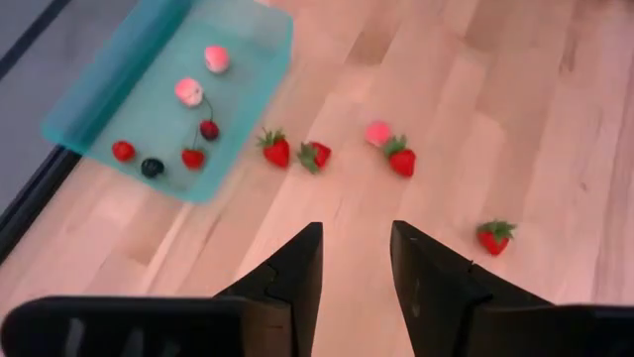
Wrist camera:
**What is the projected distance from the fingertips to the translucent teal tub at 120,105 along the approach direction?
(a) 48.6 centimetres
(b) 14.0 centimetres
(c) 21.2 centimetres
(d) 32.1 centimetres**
d

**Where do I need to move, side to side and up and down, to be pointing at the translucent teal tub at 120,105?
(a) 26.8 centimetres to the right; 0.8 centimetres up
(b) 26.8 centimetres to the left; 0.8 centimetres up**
b

